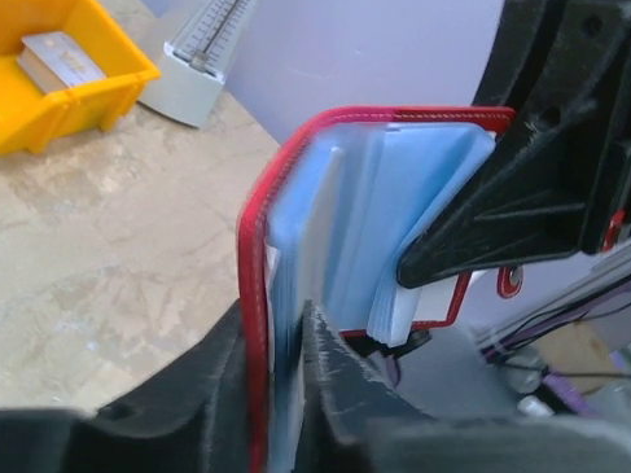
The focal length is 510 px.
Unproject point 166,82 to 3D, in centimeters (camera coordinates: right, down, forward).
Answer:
(-16.7, -17.3, 55.9)

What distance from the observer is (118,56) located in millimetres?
494

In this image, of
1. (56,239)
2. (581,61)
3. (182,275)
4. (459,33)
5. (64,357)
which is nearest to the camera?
(581,61)

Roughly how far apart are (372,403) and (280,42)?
69.4 centimetres

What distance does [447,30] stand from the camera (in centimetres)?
63.7

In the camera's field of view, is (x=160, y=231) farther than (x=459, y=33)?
No

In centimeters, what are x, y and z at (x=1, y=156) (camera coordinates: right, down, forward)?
(-26.0, -6.7, 41.0)

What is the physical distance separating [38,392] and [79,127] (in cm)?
25.3

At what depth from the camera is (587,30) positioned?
0.574ft

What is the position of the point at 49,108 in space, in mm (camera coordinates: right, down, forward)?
(-203, -98, 379)

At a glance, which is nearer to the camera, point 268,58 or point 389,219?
point 389,219

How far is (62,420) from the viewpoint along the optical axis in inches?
1.32

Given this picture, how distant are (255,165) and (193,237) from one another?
19.2 centimetres

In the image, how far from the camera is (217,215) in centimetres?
55.7

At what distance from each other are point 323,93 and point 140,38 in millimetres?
257

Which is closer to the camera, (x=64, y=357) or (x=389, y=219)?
(x=389, y=219)

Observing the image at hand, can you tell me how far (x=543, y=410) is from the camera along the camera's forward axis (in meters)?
0.74

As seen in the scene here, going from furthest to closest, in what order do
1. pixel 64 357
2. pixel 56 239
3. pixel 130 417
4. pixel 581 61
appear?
pixel 56 239
pixel 64 357
pixel 581 61
pixel 130 417

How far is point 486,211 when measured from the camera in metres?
0.20

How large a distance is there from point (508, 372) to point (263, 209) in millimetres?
752

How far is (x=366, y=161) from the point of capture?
0.17 meters

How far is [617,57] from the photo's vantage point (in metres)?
0.17

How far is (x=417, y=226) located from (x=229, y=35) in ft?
1.47
